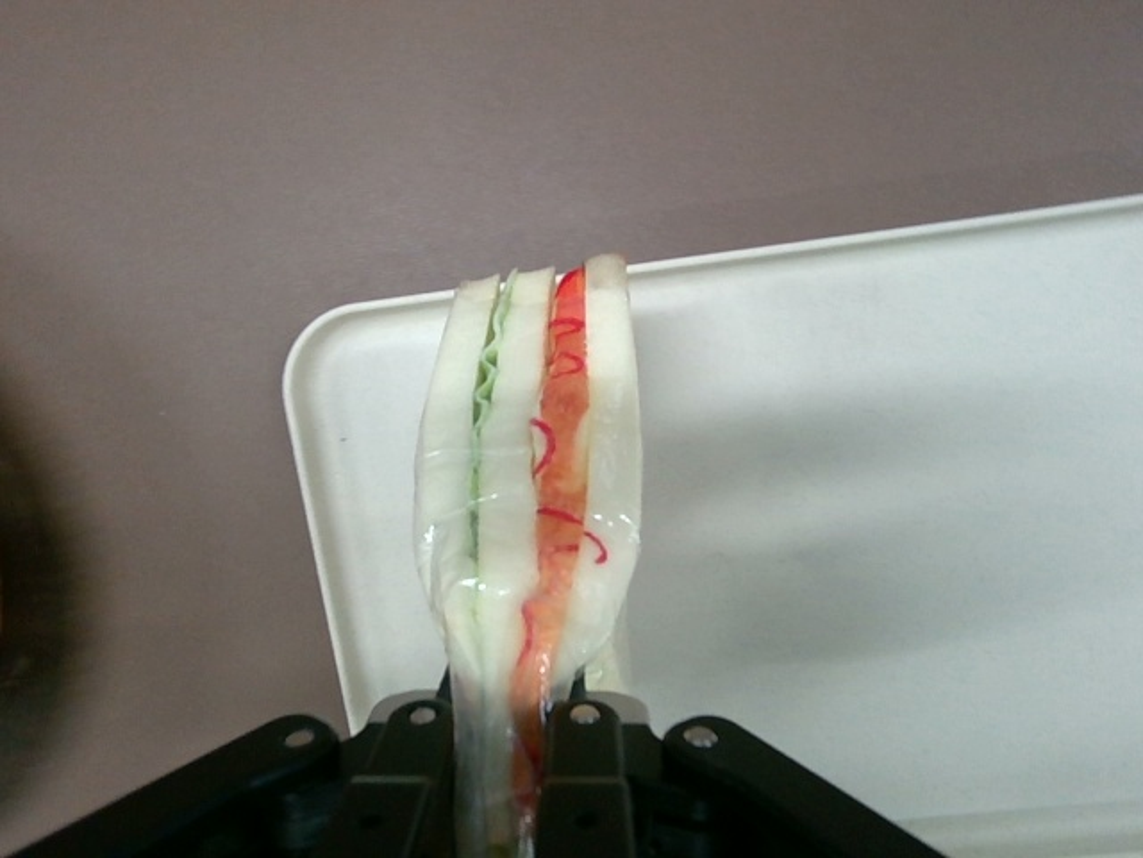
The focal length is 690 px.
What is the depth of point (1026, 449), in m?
0.27
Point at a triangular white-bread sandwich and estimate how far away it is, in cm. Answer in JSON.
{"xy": [529, 451], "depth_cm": 15.4}
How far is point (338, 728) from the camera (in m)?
0.30
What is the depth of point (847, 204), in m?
0.26
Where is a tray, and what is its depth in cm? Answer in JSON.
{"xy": [890, 572], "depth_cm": 28.4}
